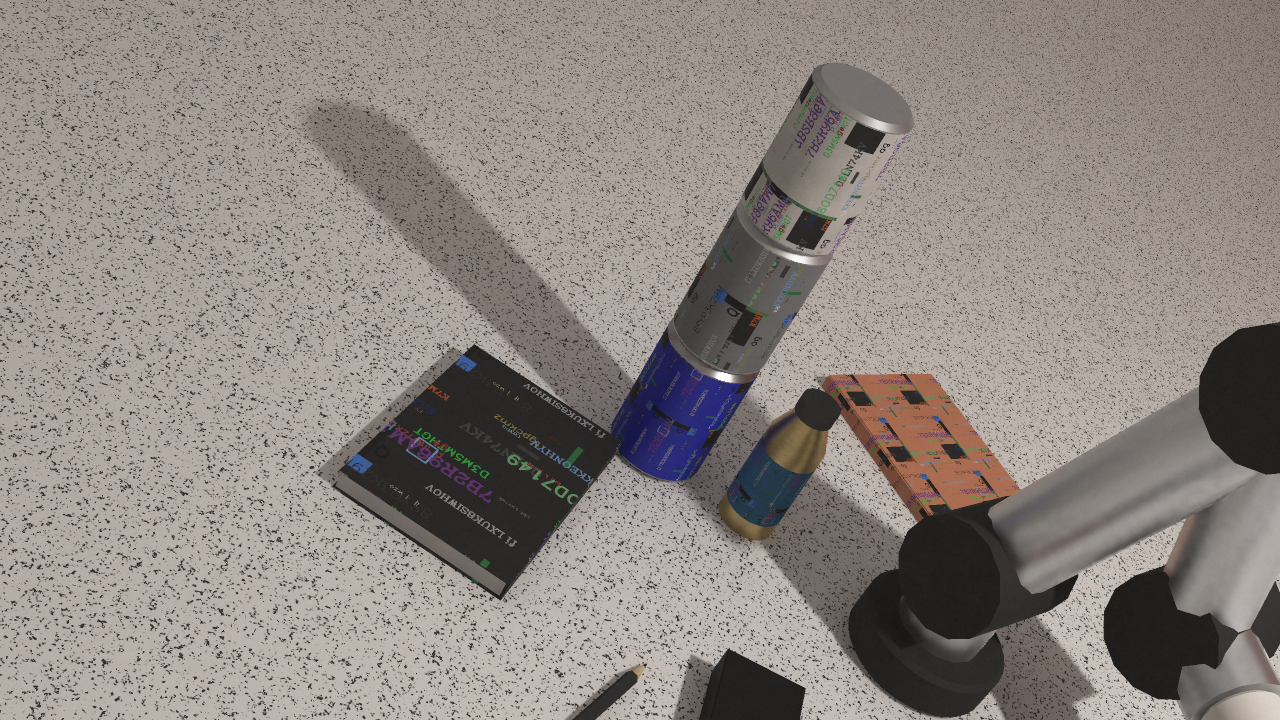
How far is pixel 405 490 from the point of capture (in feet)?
3.45

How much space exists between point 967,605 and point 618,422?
0.29 m

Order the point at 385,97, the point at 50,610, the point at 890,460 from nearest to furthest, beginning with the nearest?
the point at 50,610 → the point at 890,460 → the point at 385,97

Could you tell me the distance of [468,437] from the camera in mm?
1116

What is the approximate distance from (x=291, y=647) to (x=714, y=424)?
0.36m

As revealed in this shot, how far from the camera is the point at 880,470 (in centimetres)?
133.1

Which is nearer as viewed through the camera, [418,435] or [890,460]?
[418,435]

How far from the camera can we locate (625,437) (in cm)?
118.8

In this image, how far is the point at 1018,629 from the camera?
124.8 cm

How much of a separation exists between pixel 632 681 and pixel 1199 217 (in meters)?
1.33

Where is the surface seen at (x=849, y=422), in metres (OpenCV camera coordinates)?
(0.176, 0.052, 1.361)

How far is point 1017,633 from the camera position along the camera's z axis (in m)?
1.24

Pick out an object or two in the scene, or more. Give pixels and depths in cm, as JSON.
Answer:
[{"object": "can", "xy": [744, 298], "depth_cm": 109.5}]

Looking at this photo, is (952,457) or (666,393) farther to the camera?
(952,457)

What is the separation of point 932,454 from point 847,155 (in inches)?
16.09

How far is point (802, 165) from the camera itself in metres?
1.04

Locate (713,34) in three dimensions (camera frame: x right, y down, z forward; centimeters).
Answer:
(8.4, -37.2, 184.9)

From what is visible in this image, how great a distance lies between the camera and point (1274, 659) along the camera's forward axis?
137.1 cm
